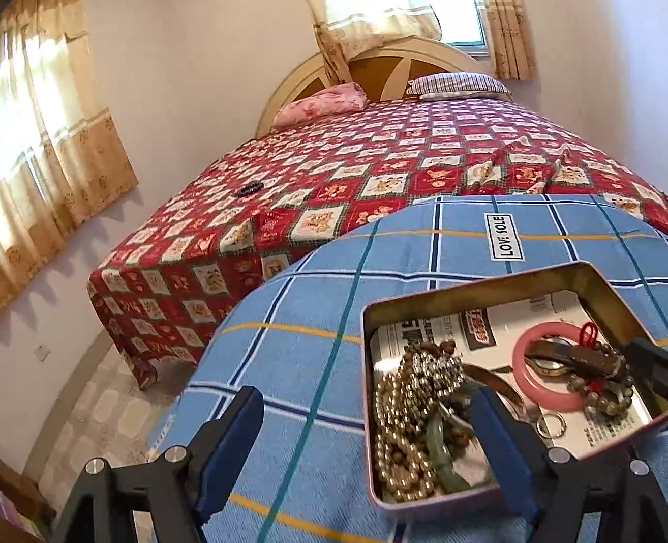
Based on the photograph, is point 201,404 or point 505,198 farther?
point 505,198

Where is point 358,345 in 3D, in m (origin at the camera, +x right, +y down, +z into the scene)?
(0.020, 0.062, 0.258)

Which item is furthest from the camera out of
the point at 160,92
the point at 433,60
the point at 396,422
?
the point at 160,92

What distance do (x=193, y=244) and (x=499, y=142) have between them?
0.78m

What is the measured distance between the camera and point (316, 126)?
162.6 cm

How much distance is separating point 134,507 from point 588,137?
276.8 centimetres

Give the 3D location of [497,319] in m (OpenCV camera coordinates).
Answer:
(0.135, 0.038, 0.232)

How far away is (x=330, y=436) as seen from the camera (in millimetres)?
194

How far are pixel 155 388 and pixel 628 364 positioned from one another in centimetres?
149.2

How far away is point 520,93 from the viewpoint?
1690 mm

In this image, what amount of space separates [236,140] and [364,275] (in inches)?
102.60

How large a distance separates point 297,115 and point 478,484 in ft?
6.74

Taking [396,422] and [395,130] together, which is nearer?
[396,422]

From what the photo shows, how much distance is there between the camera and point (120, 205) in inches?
67.08

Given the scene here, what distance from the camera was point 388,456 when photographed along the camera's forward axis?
16.0cm

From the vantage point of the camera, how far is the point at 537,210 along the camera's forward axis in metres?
0.34

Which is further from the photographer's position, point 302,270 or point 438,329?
point 302,270

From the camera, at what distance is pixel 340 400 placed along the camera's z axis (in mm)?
217

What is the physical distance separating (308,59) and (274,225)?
81.36 inches

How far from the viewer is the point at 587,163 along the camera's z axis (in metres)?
0.46

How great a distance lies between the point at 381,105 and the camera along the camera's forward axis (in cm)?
186.6

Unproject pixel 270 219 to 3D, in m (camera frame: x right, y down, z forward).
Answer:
(-0.119, -0.099, 0.574)

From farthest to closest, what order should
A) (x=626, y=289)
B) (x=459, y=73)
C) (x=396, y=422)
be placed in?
(x=459, y=73) → (x=626, y=289) → (x=396, y=422)
